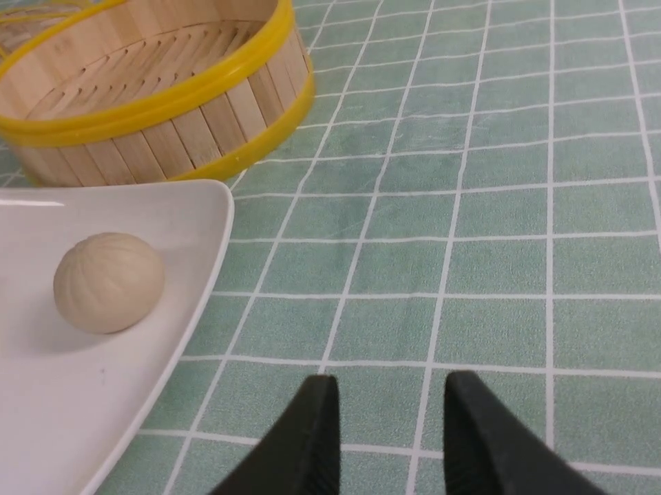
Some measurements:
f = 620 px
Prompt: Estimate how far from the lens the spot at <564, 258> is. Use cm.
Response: Around 28.5 cm

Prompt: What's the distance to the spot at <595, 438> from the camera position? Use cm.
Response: Around 21.9 cm

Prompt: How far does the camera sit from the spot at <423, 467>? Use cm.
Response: Around 22.9 cm

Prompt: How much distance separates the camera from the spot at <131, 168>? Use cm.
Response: Around 39.1 cm

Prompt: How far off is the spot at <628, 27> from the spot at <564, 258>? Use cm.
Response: Around 22.6 cm

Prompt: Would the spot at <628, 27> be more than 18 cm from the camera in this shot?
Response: Yes

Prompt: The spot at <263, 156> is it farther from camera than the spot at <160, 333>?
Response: Yes

